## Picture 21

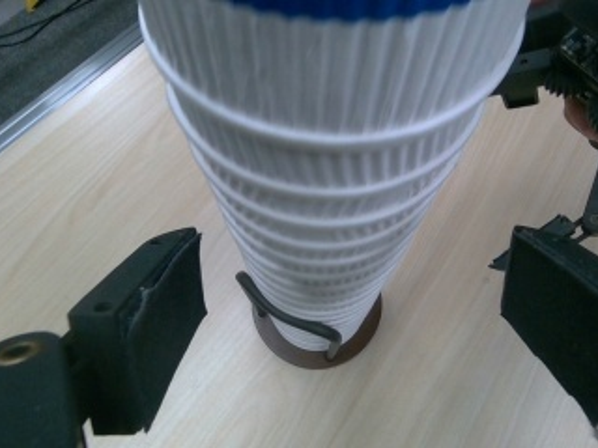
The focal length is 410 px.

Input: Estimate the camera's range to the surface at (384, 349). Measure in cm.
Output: 33.1 cm
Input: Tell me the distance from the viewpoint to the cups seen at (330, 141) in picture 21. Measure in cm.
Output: 7.9 cm
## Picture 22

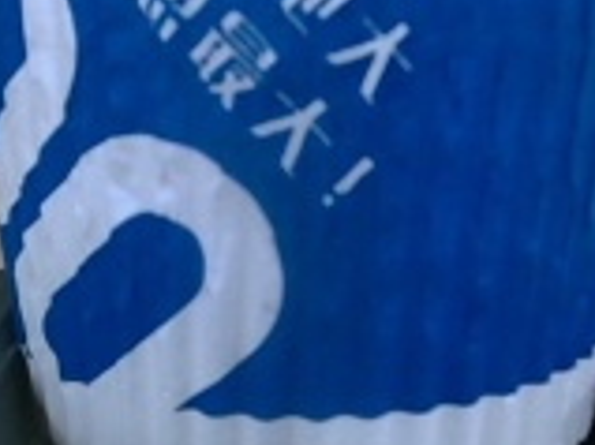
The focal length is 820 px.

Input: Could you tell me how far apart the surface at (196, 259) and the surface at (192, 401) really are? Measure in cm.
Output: 1.3 cm
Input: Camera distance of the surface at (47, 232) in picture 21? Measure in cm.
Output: 37.2 cm
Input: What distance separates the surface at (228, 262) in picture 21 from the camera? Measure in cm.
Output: 36.2 cm
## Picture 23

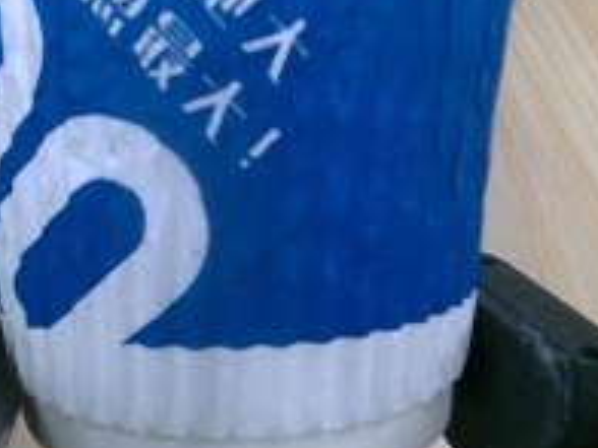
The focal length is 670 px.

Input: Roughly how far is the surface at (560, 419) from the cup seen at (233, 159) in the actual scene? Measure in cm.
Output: 4.6 cm
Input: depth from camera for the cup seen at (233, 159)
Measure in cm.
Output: 5.8 cm
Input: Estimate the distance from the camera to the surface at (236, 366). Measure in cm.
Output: 6.4 cm
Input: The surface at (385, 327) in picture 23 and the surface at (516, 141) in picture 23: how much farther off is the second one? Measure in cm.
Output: 17.9 cm
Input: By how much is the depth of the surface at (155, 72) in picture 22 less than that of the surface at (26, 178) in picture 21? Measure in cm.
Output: 33.7 cm
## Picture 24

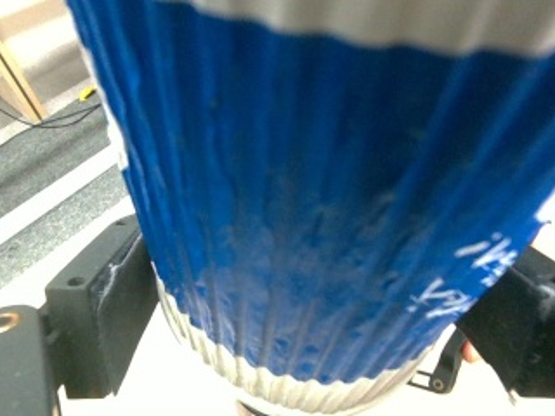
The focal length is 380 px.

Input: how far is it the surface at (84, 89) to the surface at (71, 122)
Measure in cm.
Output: 22.3 cm
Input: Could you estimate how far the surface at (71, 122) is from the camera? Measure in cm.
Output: 156.4 cm
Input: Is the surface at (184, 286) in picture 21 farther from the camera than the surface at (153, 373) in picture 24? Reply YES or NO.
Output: NO
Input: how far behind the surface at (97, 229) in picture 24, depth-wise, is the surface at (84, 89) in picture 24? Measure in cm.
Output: 117.6 cm
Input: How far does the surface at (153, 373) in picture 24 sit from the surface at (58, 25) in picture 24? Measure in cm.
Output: 176.7 cm
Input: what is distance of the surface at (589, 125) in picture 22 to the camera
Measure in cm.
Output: 6.4 cm
